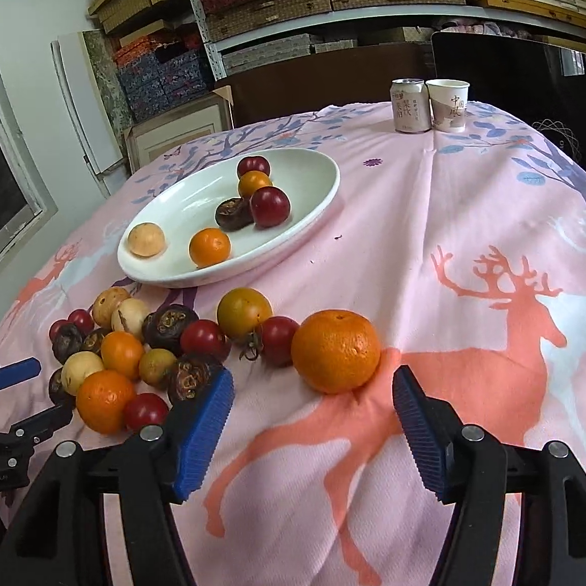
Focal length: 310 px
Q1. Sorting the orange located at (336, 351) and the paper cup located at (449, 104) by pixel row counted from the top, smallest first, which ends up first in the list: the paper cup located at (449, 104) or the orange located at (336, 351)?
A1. The paper cup

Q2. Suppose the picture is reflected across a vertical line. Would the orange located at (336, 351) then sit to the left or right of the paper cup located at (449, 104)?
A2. Right

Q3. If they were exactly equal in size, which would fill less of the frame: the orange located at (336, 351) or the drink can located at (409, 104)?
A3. The drink can

